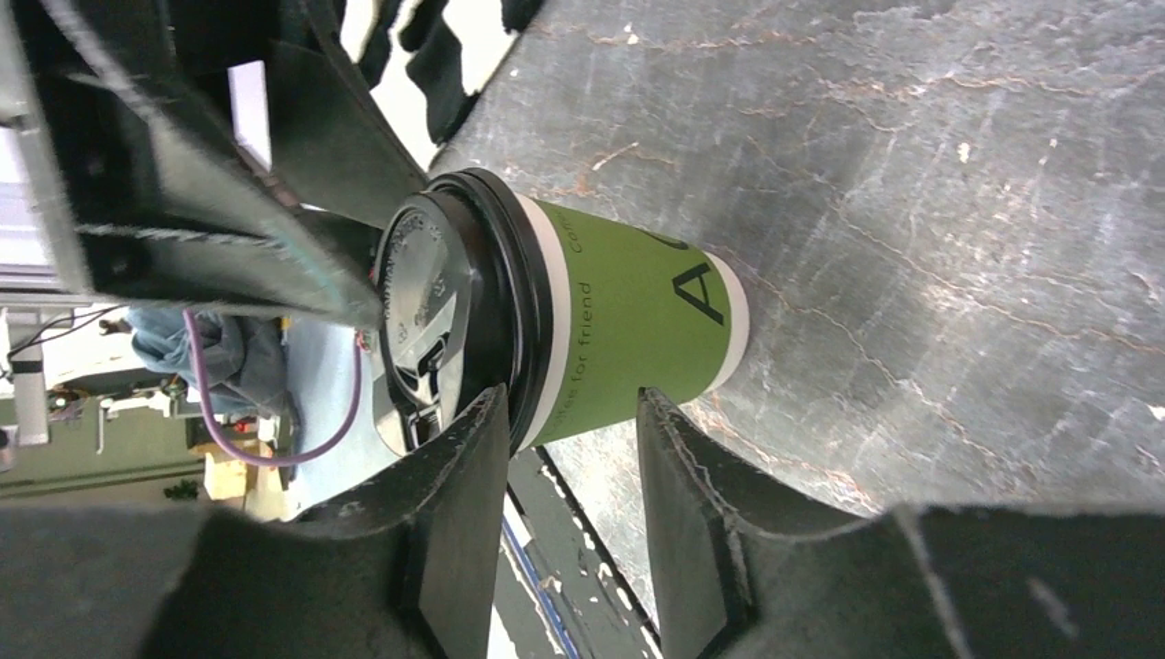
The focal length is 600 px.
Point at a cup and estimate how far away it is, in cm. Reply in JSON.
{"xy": [547, 301], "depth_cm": 15.9}
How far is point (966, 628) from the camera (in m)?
0.030
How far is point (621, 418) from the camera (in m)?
0.196
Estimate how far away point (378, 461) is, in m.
0.557
